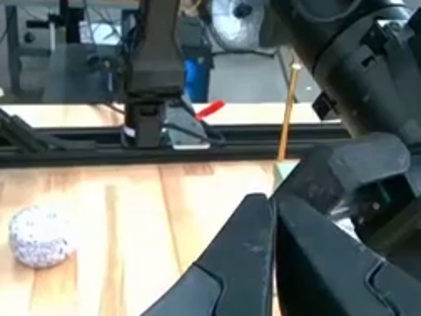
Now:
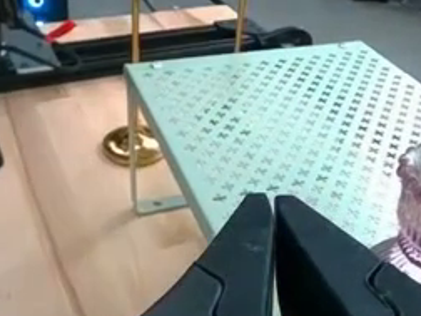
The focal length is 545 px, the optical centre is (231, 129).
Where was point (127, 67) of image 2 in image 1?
[279, 165]
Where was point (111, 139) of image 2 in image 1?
hidden
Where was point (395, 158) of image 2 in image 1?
out of view
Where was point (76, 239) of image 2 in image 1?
hidden
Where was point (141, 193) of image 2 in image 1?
hidden
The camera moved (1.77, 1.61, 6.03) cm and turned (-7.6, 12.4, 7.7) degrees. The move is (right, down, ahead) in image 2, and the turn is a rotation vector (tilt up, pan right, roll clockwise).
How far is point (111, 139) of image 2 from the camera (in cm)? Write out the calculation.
In image 1: hidden, so can't triangulate
Depth by eye ≈ 55.7 cm
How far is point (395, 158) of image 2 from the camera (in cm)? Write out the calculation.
In image 1: out of view, so can't triangulate
Depth by eye ≈ 34.5 cm
